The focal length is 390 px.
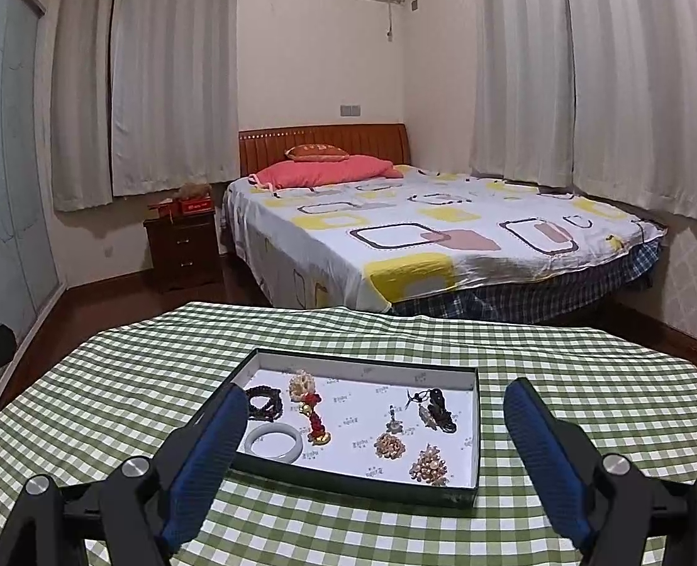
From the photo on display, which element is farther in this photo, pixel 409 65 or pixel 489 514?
pixel 409 65

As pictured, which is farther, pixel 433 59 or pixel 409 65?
pixel 409 65

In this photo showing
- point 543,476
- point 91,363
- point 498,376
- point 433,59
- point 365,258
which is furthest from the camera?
point 433,59

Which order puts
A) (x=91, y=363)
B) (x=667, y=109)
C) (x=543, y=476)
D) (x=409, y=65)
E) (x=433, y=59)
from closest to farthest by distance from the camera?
1. (x=543, y=476)
2. (x=91, y=363)
3. (x=667, y=109)
4. (x=433, y=59)
5. (x=409, y=65)

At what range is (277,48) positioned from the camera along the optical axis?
97.07 inches

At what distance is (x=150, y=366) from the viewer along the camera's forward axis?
0.593m

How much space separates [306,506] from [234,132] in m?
2.528

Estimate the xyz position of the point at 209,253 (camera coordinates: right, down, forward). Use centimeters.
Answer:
(-88.7, -18.7, 235.1)

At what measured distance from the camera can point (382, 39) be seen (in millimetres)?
2742

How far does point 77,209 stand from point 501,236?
2635 mm

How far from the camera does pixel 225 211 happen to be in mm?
2567

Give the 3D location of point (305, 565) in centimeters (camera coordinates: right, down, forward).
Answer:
(-4.2, 24.8, 27.3)

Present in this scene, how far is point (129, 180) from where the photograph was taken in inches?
86.26

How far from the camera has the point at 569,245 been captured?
43.25 inches

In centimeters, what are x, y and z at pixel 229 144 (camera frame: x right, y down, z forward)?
(-81.8, -94.3, 243.1)

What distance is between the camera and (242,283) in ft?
7.782

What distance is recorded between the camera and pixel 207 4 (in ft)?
6.619

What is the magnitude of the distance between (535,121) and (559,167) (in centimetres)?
29.1

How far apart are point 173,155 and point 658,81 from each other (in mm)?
2779

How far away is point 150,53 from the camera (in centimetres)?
198.6

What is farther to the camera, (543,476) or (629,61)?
(629,61)

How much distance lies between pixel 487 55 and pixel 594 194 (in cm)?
106.4

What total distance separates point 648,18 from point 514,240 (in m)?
1.291
